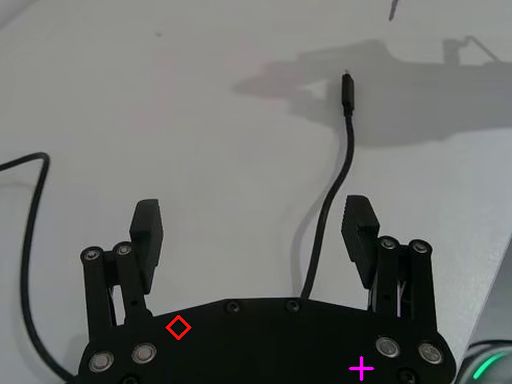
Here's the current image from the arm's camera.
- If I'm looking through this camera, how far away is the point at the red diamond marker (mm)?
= 108
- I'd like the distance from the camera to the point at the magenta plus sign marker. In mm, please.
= 98
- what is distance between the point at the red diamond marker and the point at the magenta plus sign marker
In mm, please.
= 46
